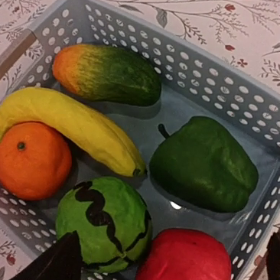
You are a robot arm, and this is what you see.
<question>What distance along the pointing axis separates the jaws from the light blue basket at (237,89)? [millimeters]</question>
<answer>145 mm</answer>
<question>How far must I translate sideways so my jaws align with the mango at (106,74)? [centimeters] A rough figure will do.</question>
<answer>Left by 6 cm</answer>
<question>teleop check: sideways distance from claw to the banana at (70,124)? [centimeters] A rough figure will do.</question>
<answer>Left by 9 cm</answer>
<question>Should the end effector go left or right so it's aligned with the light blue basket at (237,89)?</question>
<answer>Right</answer>
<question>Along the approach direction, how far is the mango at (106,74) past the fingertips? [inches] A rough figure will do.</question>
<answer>7 in</answer>
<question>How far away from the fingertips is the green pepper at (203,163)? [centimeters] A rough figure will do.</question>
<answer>10 cm</answer>
